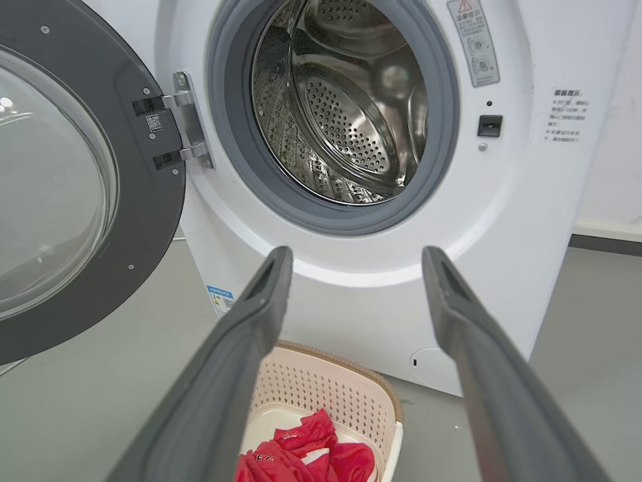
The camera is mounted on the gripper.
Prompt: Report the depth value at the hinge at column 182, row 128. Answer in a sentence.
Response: It's 49.8 cm away.

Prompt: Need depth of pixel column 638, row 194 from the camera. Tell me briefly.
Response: Somewhere near 74.3 cm.

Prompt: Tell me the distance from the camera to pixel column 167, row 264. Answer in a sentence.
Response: It's 109.2 cm away.

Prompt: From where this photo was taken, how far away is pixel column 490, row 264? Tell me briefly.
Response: Around 39.1 cm.

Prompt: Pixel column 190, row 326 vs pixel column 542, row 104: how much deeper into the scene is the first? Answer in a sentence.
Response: My estimate is 55.9 cm.

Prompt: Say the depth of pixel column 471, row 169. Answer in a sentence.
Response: I'd say 36.2 cm.

